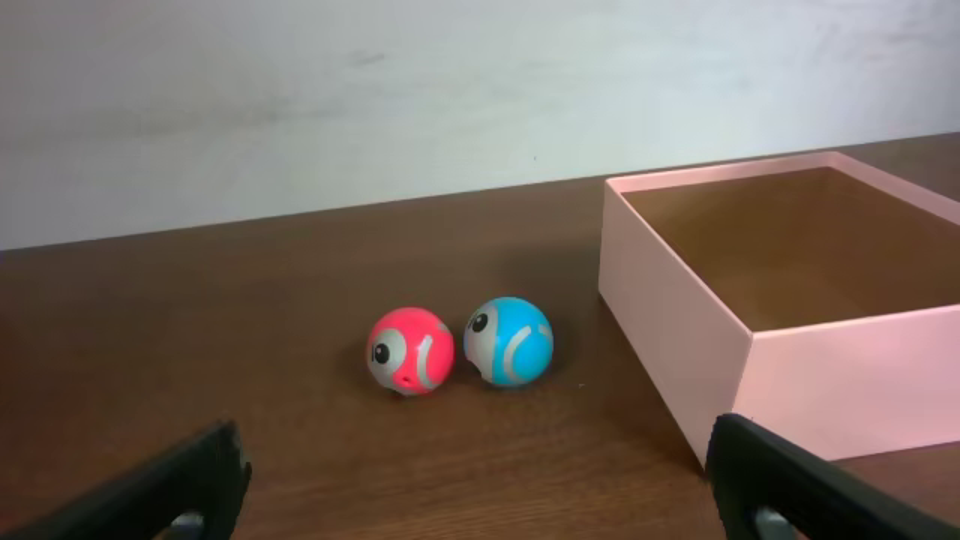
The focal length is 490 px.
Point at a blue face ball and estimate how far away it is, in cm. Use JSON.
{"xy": [507, 335], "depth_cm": 30.2}
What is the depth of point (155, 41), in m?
0.50
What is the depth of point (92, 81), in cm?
51.2
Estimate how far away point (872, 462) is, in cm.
26.5
